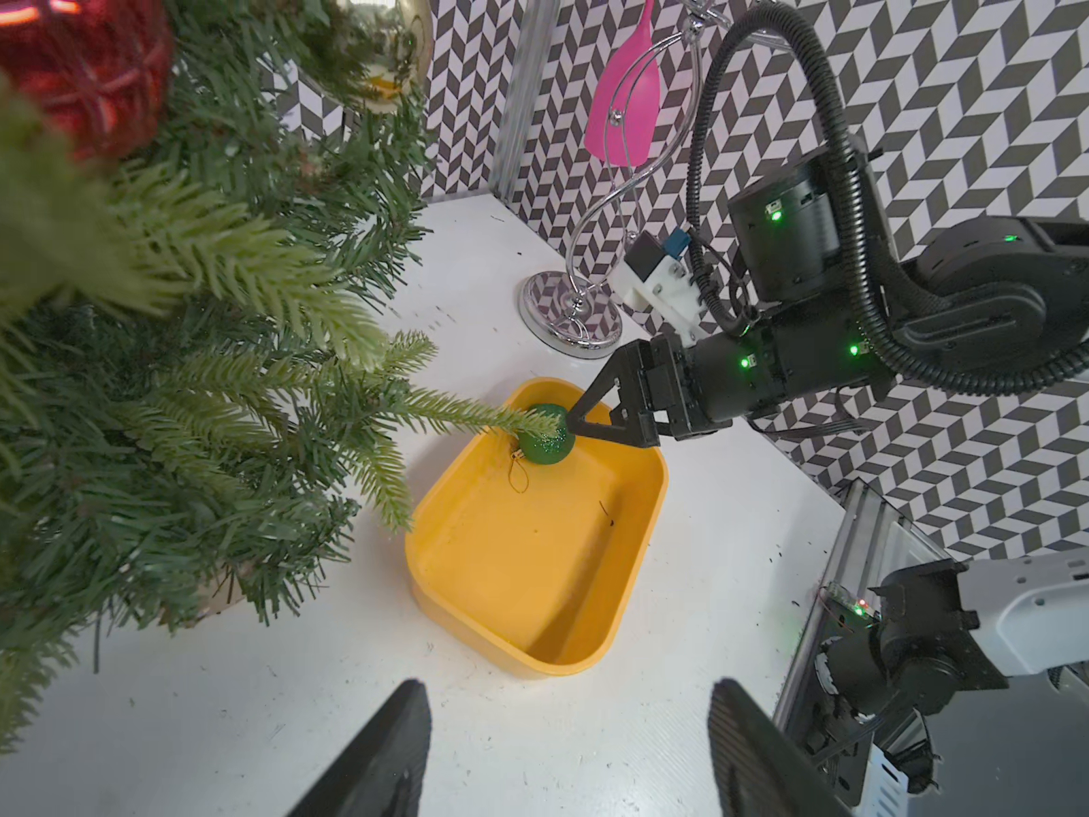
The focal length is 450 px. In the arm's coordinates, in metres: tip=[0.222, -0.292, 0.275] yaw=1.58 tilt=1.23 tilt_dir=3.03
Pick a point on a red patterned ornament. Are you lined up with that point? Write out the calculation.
Red patterned ornament: at (81, 55)
Spot straight below the gripper: (399, 815)
Error right in the image ≈ -0.095 m
Error up in the image ≈ 0.058 m
Image right, in the arm's axes = (cos(yaw), sin(yaw)) = (cos(1.58), sin(1.58)) = (-0.009, 1.000)
Image up, in the arm's axes = (-sin(yaw), cos(yaw)) = (-1.000, -0.009)
Move = error right × image right + error up × image up = -0.095 × (-0.009, 1.000) + 0.058 × (-1.000, -0.009) = (-0.057, -0.096) m
New position = tip + move = (0.222, -0.292) + (-0.057, -0.096) = (0.165, -0.388) m
Length of the move = √((-0.057)² + (-0.096)²) = 0.112 m
Lined up (within 0.02 m)? 0.112 ≥ 0.02, so no
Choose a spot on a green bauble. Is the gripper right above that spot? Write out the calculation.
Green bauble: at (543, 449)
Spot straight below the gripper: (399, 815)
Error right in the image ≈ 0.078 m
Error up in the image ≈ 0.259 m
Image right, in the arm's axes = (cos(yaw), sin(yaw)) = (cos(1.58), sin(1.58)) = (-0.009, 1.000)
Image up, in the arm's axes = (-sin(yaw), cos(yaw)) = (-1.000, -0.009)
Move = error right × image right + error up × image up = 0.078 × (-0.009, 1.000) + 0.259 × (-1.000, -0.009) = (-0.260, 0.076) m
New position = tip + move = (0.222, -0.292) + (-0.260, 0.076) = (-0.038, -0.216) m
Length of the move = √((-0.260)² + 0.076²) = 0.271 m
Lined up (within 0.02 m)? 0.271 ≥ 0.02, so no
